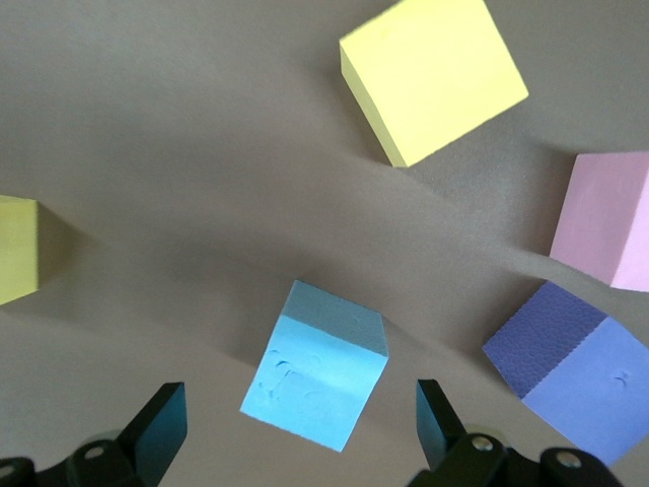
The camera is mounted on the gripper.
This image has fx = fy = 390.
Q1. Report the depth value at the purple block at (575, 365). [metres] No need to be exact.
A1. roughly 0.19 m

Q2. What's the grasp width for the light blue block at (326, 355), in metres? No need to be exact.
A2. roughly 0.06 m

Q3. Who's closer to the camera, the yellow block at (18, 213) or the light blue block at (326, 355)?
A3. the light blue block

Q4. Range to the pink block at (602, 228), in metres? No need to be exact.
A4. roughly 0.20 m

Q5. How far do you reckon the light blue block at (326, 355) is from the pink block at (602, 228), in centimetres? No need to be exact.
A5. roughly 15 cm

